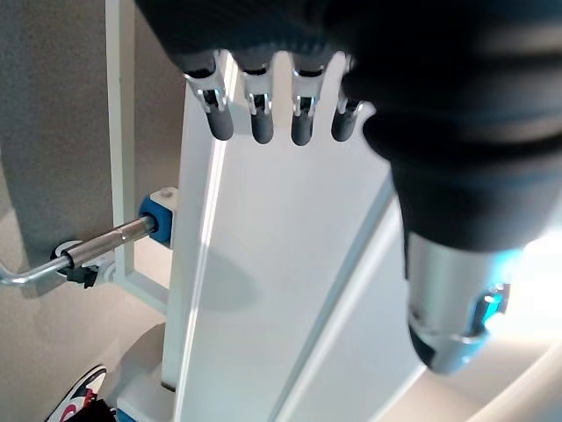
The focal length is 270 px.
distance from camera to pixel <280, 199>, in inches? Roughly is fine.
It's about 7 in away.
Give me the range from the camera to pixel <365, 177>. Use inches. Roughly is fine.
About 6 in from the camera.
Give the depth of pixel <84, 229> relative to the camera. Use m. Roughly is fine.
Close to 0.61 m.
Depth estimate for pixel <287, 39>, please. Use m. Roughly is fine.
0.06 m from the camera.
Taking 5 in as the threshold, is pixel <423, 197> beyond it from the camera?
No.
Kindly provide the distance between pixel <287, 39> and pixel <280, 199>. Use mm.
Roughly 129 mm.
